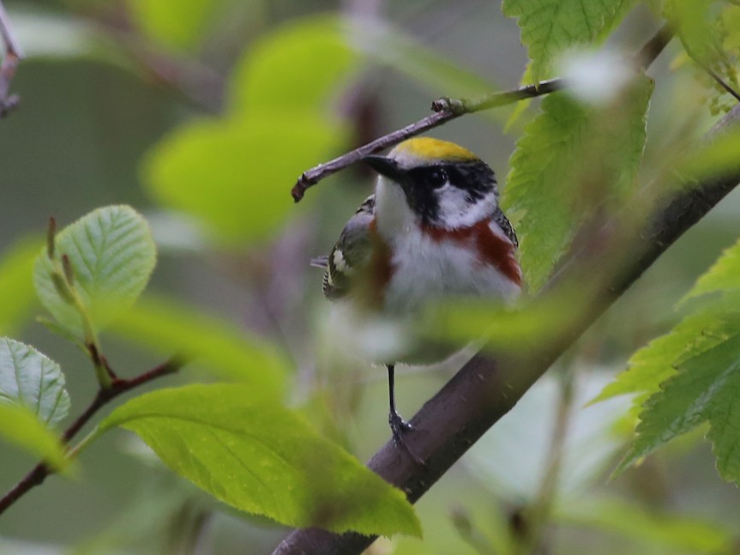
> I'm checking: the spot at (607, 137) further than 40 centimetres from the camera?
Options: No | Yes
Yes
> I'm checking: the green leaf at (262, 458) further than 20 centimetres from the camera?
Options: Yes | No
Yes
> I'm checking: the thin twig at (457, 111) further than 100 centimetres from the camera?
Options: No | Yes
No
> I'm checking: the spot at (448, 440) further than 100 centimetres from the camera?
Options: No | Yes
No
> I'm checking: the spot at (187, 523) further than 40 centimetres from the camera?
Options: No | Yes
Yes
